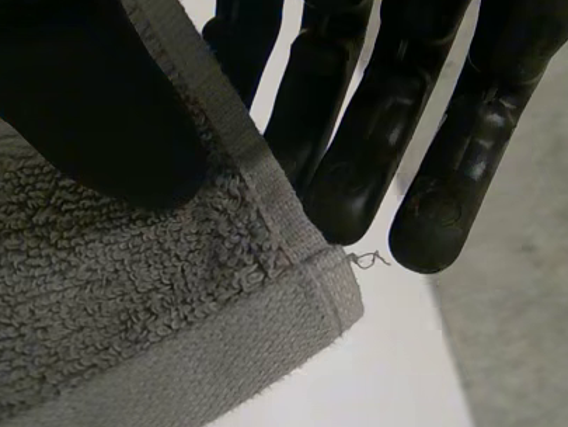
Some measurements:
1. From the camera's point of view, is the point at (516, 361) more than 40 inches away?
no
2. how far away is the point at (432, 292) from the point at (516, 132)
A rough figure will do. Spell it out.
seven inches
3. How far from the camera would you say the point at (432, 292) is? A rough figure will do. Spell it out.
twenty-four inches
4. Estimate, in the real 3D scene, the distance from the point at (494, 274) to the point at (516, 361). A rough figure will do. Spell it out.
four inches
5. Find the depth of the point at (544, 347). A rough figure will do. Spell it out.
twenty-two inches
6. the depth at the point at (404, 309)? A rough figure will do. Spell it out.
twenty-one inches
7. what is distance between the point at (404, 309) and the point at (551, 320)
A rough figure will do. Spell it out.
six inches
